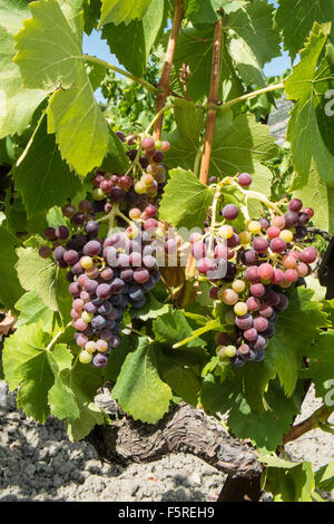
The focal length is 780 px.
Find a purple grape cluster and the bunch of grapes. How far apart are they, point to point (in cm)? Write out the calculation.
Purple grape cluster: pixel (255, 271), depth ≈ 65.4 cm
Bunch of grapes: pixel (110, 255), depth ≈ 69.1 cm
Offset in the image plane ≈ 12.4 cm
Depth offset = 69.1 - 65.4 = 3.7 cm
Distance = sqrt(offset in the image plane^2 + depth offset^2) = sqrt(12.4^2 + 3.7^2) = 12.9 cm
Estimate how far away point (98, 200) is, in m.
0.73
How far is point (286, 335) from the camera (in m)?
0.73
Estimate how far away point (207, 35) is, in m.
0.90
